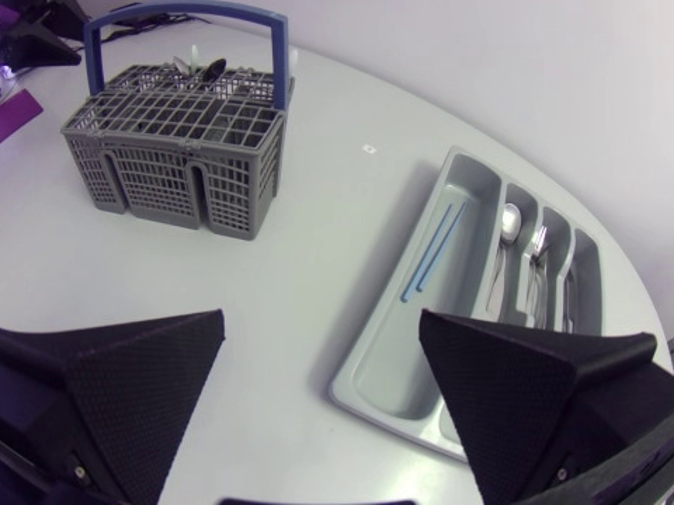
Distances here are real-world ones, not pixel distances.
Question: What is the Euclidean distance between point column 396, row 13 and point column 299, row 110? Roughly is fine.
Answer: 309 millimeters

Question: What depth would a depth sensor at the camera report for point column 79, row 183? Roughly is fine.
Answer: 316 millimeters

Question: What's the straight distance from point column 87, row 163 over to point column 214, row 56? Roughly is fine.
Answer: 475 millimeters

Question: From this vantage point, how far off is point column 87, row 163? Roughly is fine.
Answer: 242 millimeters

